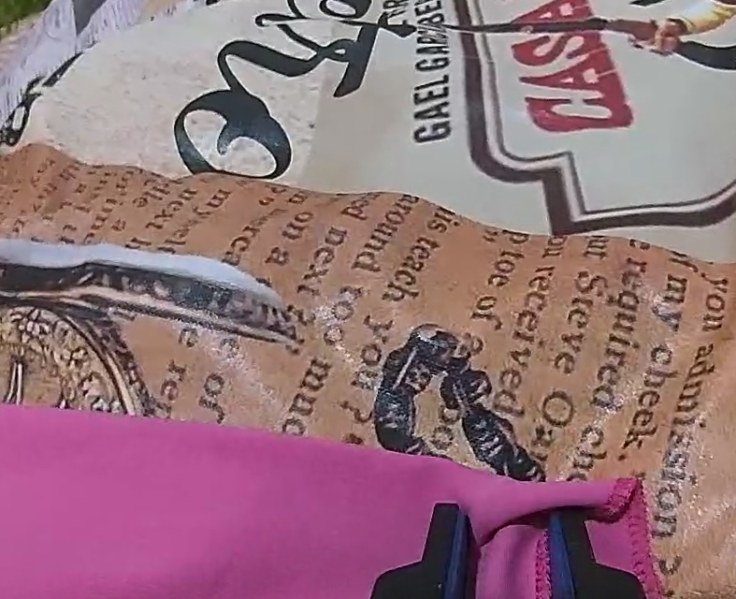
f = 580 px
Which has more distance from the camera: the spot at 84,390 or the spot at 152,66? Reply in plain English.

The farther one is the spot at 152,66.

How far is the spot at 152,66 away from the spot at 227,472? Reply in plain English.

It comes to 0.201 metres.

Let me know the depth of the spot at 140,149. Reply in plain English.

The camera is 0.207 metres from the spot at 140,149.

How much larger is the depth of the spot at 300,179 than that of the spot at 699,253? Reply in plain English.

The spot at 300,179 sits 0.059 metres further back.

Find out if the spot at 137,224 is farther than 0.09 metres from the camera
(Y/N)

Y

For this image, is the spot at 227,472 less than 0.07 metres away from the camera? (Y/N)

N

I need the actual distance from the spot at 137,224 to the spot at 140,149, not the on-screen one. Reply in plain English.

Roughly 0.057 metres.

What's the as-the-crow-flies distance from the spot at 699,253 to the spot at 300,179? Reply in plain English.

Just about 0.126 metres.

